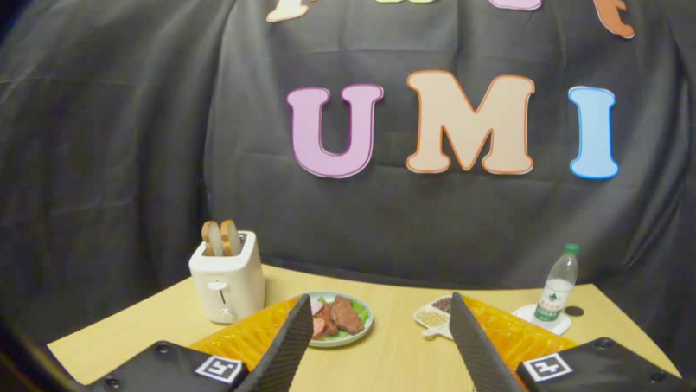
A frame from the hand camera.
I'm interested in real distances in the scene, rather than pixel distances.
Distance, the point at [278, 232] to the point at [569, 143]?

That's roughly 0.913 metres.

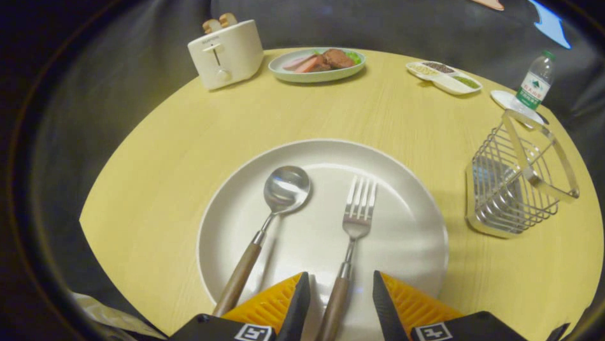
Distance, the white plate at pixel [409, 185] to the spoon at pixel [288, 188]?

That's roughly 0.121 metres.

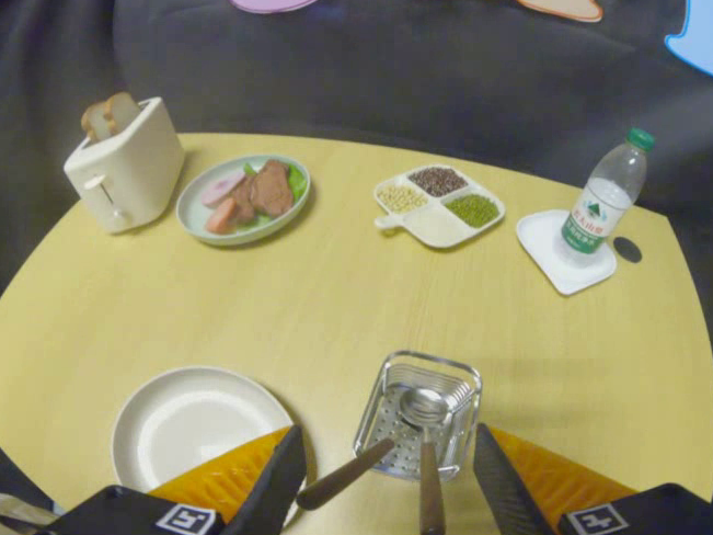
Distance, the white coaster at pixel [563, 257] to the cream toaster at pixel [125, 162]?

That's roughly 0.627 metres.

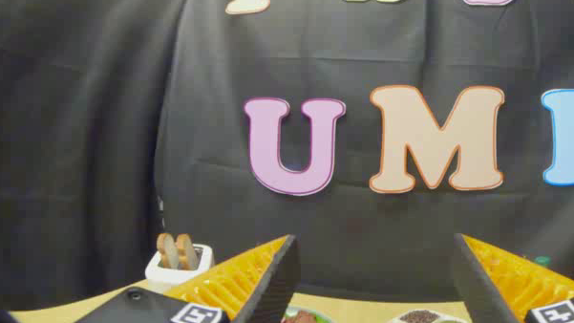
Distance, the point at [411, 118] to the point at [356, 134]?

That's roughly 0.144 metres.

